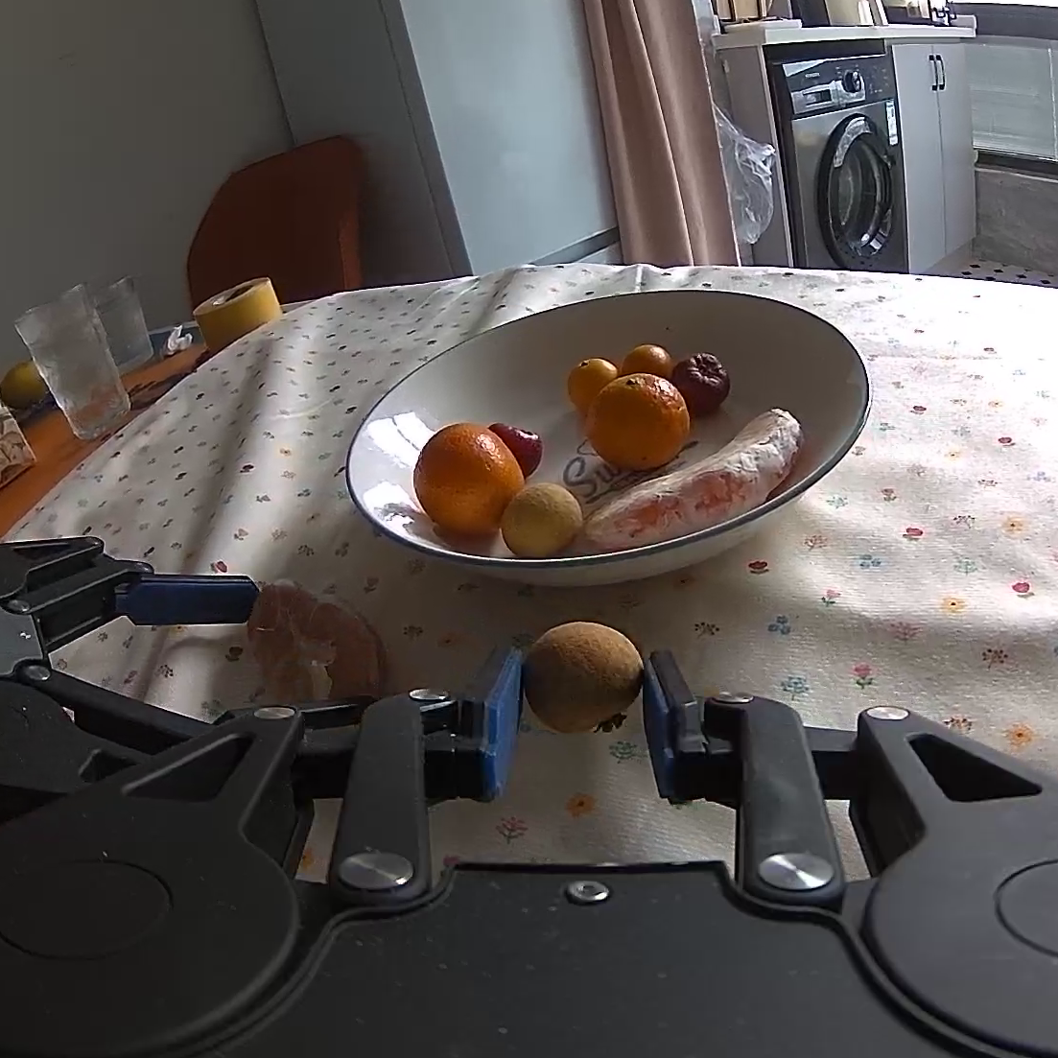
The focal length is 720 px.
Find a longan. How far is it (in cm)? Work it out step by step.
Pixel: (583, 676)
Opposite edges: (583, 622), (583, 733)
Apparent span = 733 - 622 = 111 px
Real span ≈ 2.1 cm
Distance from the camera = focal length × real span / apparent span = 720 × 2.1 / 111 = 13.6 cm
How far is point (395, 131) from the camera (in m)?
1.006
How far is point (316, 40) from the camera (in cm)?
102.6
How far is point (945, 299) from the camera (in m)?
0.382
